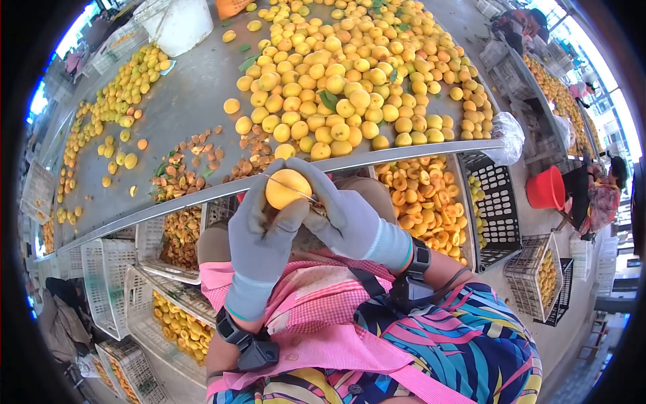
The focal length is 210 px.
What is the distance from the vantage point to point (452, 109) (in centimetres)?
53.2

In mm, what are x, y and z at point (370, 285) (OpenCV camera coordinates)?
(67, 133, 342)

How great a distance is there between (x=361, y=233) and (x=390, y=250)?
53 mm

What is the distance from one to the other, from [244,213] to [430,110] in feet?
1.85

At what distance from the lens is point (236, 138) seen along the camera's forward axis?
1.489 ft

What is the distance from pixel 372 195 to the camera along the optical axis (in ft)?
1.34

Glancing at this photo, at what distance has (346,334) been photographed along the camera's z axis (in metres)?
0.20

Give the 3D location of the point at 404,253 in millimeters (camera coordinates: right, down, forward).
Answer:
(92, 56, 250)

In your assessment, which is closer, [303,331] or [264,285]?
[264,285]

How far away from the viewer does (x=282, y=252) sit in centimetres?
20.3

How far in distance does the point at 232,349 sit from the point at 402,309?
23.1 centimetres

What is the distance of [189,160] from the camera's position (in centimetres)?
43.6

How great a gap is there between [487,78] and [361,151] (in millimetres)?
1935

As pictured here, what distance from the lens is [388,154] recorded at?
48.6 centimetres

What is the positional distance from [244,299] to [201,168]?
396 millimetres

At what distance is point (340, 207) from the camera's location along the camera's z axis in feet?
0.69

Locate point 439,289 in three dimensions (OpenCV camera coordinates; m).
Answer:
(0.165, 0.124, 0.270)

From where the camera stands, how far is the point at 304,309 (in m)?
0.31

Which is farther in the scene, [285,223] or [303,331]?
[303,331]

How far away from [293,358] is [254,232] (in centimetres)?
14.9
